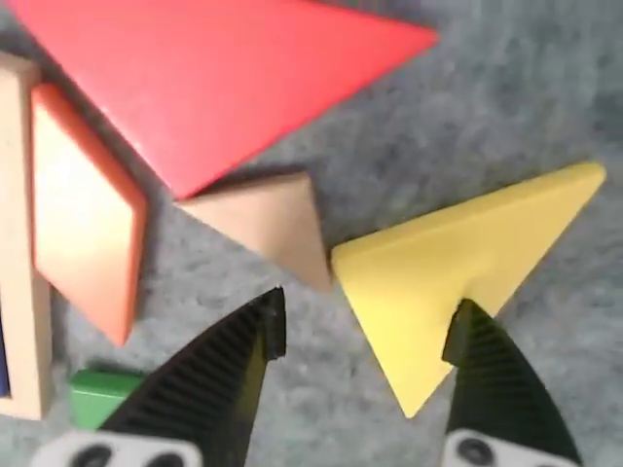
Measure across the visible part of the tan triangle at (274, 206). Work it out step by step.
True span ~ 2.4 cm
Edge pixels: (249, 250), (295, 172)
Span in the image = sqrt((295 - 249)**2 + (250 - 172)**2) = 91 px
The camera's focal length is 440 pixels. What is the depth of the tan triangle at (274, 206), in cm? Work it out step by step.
Depth = focal length * true span / span in the image = 440 * 2.4 / 91 = 11.6 cm
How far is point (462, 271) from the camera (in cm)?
11.7
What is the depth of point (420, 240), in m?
0.111
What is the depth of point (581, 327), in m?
0.132
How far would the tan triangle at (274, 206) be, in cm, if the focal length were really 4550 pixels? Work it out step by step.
Depth = focal length * true span / span in the image = 4550 * 2.4 / 91 = 120.0 cm
